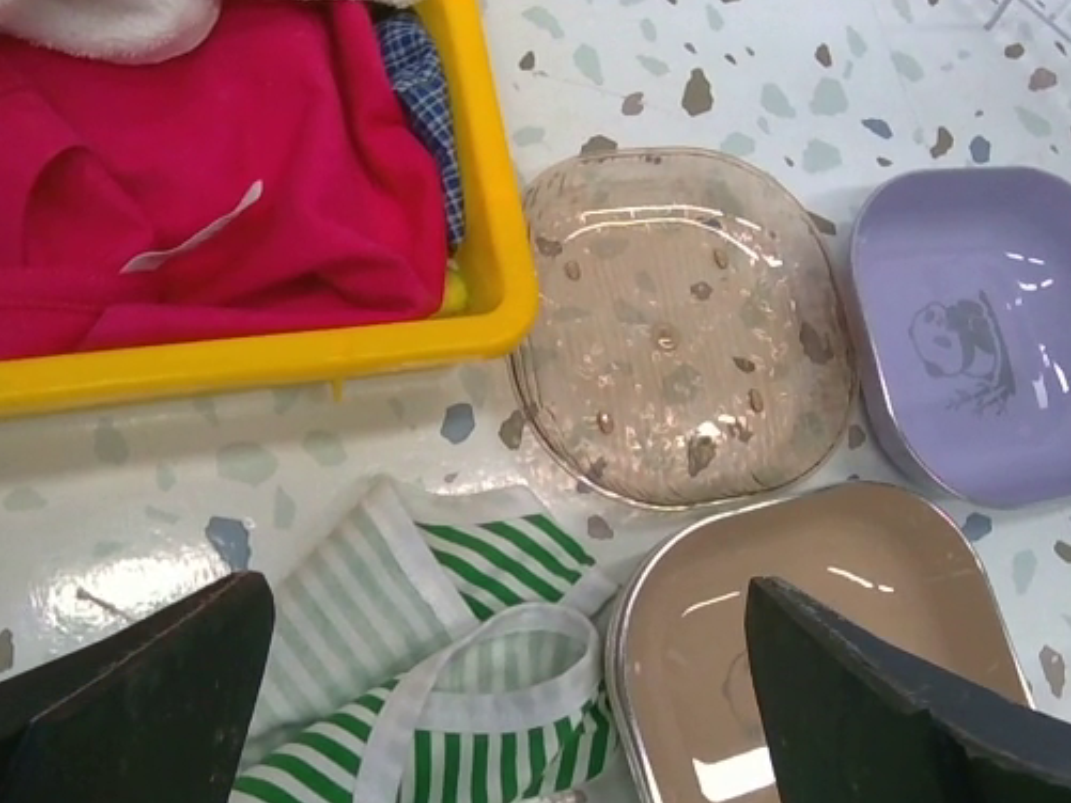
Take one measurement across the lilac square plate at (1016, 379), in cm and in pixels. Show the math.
True span ≈ 14.3 cm
Edge pixels: (972, 169), (1040, 500)
Apparent span = sqrt((1040 - 972)^2 + (500 - 169)^2) = 338 px
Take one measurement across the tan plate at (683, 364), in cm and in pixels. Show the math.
True span ≈ 15.1 cm
Edge pixels: (684, 150), (684, 505)
Apparent span = 505 - 150 = 355 px
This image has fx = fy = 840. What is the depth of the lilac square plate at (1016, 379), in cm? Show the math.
Distance = focal length * true span / apparent span = 840 * 14.3 / 338 = 35.5 cm
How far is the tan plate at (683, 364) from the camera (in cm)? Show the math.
Distance = focal length * true span / apparent span = 840 * 15.1 / 355 = 35.7 cm
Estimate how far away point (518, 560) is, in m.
0.289
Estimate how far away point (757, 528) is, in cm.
29.2
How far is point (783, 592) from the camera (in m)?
0.133
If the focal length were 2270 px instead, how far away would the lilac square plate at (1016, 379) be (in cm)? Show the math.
Distance = focal length * true span / apparent span = 2270 * 14.3 / 338 = 96.0 cm
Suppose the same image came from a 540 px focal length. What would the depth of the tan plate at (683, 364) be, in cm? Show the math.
Distance = focal length * true span / apparent span = 540 * 15.1 / 355 = 23.0 cm
